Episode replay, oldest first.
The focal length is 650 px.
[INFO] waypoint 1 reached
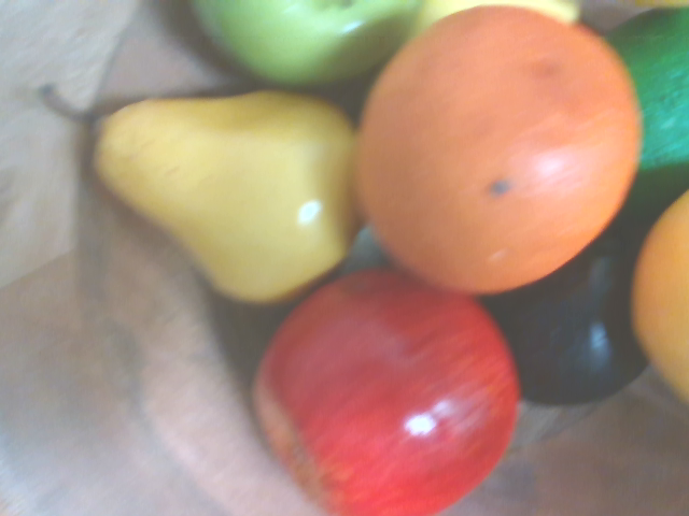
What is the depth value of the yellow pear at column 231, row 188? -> 197 millimeters
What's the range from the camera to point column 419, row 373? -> 177 millimeters
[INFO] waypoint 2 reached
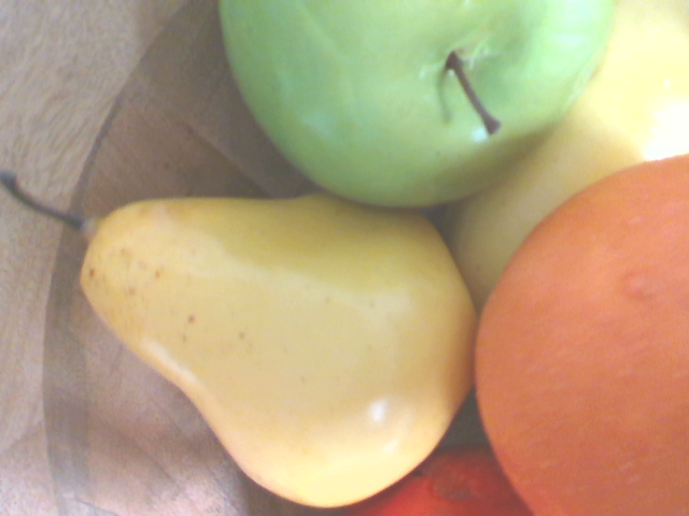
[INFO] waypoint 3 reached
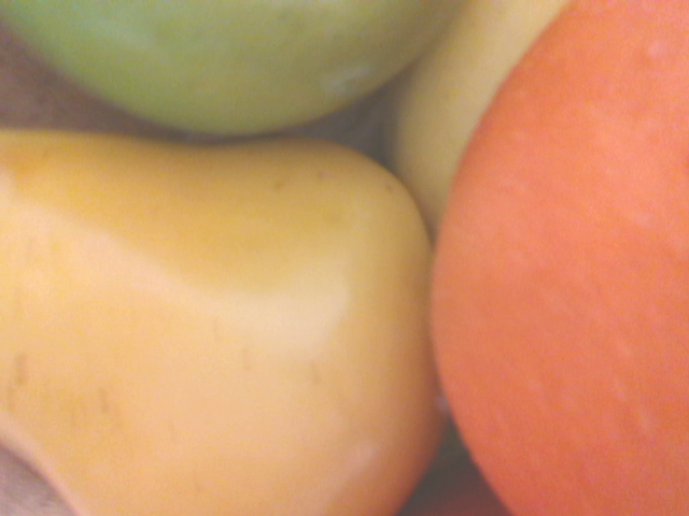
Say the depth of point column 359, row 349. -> 70 millimeters
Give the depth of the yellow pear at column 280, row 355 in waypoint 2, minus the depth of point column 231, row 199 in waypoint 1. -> -69 millimeters
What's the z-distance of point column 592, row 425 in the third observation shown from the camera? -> 50 millimeters
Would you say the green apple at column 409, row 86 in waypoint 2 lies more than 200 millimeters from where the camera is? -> No
